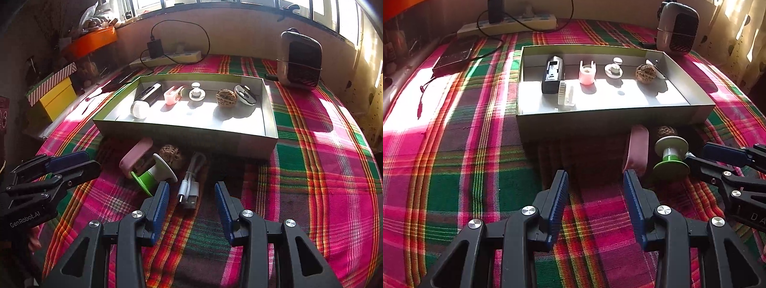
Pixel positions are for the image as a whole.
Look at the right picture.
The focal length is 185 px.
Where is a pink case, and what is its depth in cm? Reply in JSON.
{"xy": [637, 150], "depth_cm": 15.5}
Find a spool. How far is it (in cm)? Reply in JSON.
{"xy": [671, 157], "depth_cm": 15.1}
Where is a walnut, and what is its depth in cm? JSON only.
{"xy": [645, 74], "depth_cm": 25.7}
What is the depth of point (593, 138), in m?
0.18
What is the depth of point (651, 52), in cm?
29.4
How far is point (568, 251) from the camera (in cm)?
10.9
